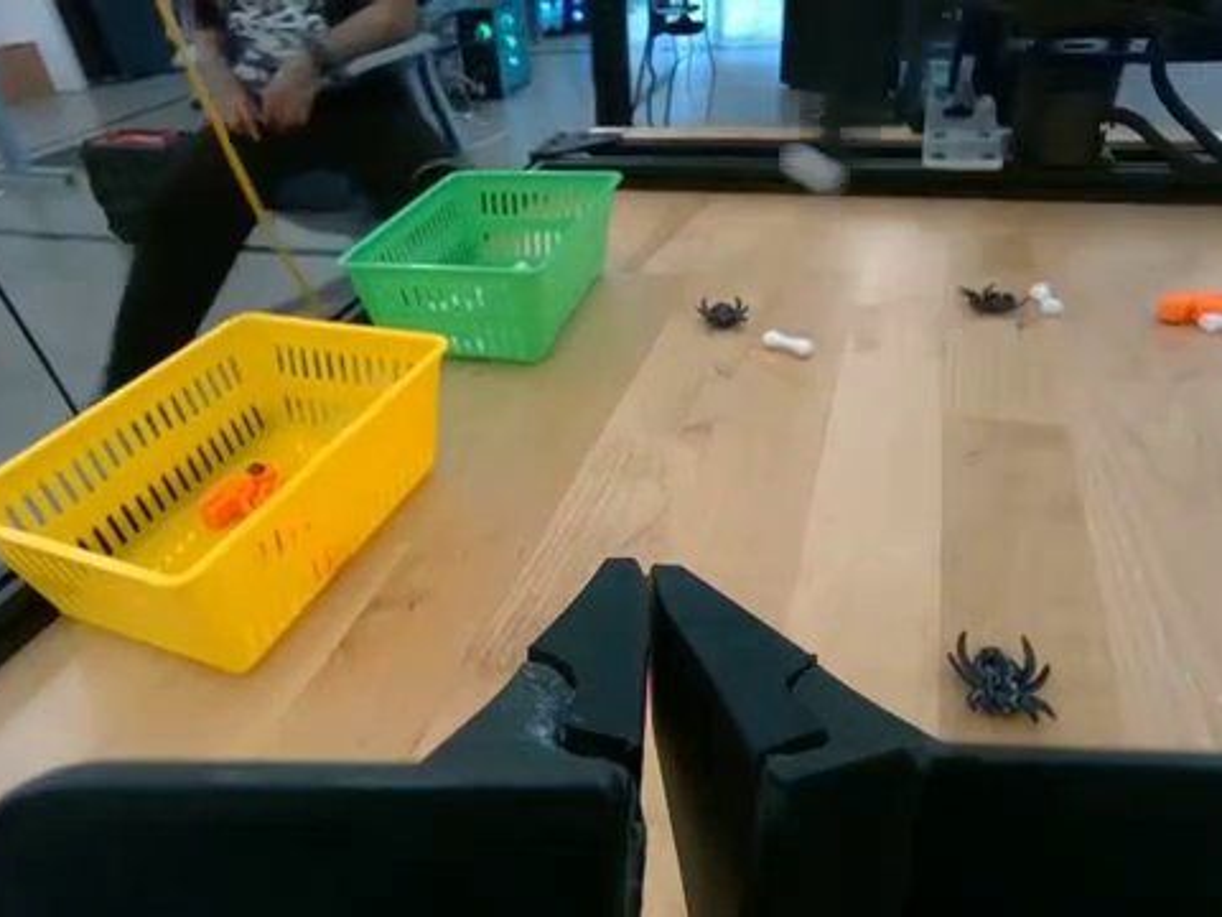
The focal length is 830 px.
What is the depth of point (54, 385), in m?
2.31
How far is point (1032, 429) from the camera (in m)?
0.33
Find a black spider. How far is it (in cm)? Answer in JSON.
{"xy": [1004, 683], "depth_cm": 23.3}
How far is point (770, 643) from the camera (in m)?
0.08
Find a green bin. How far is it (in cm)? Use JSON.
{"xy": [467, 278], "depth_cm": 39.9}
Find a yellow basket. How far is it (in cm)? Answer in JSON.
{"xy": [304, 396], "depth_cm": 37.0}
